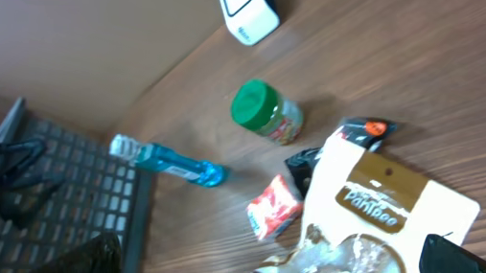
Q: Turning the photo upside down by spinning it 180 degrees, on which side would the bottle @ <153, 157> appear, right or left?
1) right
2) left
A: 1
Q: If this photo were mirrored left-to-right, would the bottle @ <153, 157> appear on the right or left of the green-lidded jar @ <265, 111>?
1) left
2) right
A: 2
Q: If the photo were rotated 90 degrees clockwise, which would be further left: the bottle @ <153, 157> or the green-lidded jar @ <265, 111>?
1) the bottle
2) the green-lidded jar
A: 1
